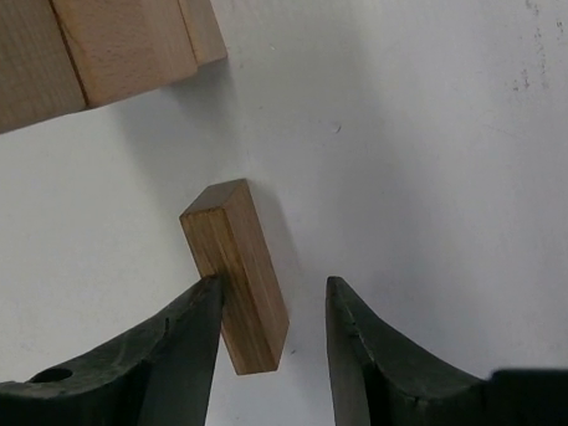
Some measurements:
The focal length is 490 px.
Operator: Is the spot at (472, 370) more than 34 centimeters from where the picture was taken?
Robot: No
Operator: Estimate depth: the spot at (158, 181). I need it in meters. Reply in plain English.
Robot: Relative to the camera, the spot at (158, 181) sits at a depth of 0.171 meters.
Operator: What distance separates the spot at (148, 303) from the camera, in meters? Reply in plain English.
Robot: The spot at (148, 303) appears at a camera distance of 0.189 meters.
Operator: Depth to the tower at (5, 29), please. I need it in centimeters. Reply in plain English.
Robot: The estimated depth of the tower at (5, 29) from the camera is 5.5 centimeters.
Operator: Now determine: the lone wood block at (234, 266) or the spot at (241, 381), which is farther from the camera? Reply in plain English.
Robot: Between the lone wood block at (234, 266) and the spot at (241, 381), the one lying at greater depth is the spot at (241, 381).
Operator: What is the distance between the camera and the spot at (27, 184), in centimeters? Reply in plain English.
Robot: The camera sees the spot at (27, 184) at a depth of 17.6 centimeters.
